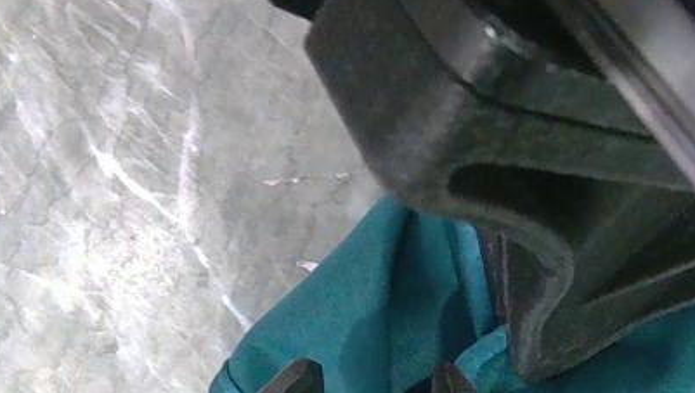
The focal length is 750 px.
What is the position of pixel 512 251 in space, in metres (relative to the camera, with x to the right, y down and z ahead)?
(0.026, 0.009, 0.115)

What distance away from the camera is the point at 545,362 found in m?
0.14

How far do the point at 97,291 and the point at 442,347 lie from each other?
0.304 ft

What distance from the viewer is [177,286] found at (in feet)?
0.63

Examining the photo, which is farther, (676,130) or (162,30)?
(162,30)

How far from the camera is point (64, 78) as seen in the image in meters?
0.19

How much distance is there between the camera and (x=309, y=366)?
138mm

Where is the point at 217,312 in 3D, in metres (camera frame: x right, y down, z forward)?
(-0.033, 0.030, 0.192)

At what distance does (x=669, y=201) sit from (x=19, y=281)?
0.17 metres

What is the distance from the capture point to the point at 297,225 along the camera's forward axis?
0.19 m

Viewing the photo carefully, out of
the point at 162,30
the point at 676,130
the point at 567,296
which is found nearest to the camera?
the point at 676,130

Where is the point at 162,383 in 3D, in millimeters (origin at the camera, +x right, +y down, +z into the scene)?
(-49, 50, 197)

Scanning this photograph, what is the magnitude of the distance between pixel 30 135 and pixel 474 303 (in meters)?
0.12

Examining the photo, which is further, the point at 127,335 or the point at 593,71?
the point at 127,335

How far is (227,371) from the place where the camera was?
0.557 ft

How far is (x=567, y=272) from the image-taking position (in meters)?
0.10

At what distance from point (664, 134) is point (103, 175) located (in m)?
0.17

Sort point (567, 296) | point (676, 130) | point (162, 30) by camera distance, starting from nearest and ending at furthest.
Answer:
point (676, 130)
point (567, 296)
point (162, 30)

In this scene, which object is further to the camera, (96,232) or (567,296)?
(96,232)

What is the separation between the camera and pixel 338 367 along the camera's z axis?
15.8 centimetres

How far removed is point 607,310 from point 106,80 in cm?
13.1

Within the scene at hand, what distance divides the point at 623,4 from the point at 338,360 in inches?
4.75

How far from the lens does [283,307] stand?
0.17 meters
